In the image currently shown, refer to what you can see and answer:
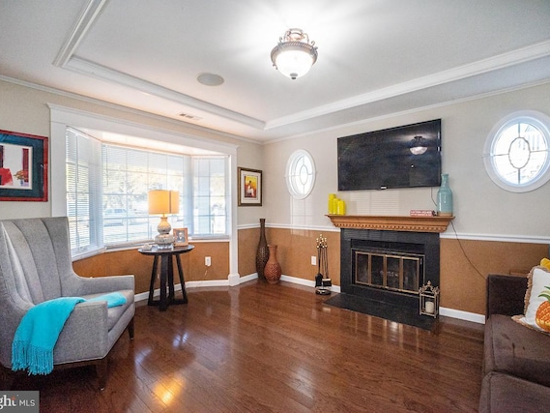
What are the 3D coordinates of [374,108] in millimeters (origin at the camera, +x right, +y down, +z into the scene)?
(1204, -1176, 3190)

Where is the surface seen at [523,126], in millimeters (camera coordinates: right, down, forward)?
(2464, -795, 2586)

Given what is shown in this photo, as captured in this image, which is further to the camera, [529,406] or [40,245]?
[40,245]

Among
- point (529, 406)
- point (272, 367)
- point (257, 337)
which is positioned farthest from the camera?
point (257, 337)

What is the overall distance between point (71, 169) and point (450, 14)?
3627 mm

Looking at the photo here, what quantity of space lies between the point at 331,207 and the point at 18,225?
10.9 ft

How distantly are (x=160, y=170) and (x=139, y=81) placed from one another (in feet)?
4.90

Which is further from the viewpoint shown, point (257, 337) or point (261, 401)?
point (257, 337)

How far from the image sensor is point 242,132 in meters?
4.24

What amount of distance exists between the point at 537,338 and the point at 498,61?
2129 mm

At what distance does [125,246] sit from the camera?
3516 mm

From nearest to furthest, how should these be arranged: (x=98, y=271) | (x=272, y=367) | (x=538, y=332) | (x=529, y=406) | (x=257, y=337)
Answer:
(x=529, y=406) → (x=538, y=332) → (x=272, y=367) → (x=257, y=337) → (x=98, y=271)

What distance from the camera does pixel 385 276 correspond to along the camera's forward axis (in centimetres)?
349

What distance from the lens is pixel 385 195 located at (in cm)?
345

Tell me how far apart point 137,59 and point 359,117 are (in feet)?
8.47

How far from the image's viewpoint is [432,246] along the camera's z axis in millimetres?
3076

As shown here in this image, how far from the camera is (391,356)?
2193 millimetres

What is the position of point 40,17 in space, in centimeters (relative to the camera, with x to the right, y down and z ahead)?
(-149, -120, 173)

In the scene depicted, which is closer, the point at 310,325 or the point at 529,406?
the point at 529,406

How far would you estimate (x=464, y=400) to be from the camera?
1672 mm

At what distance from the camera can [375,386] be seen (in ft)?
6.02

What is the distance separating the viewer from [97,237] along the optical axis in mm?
3271

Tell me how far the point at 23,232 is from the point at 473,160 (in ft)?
13.9
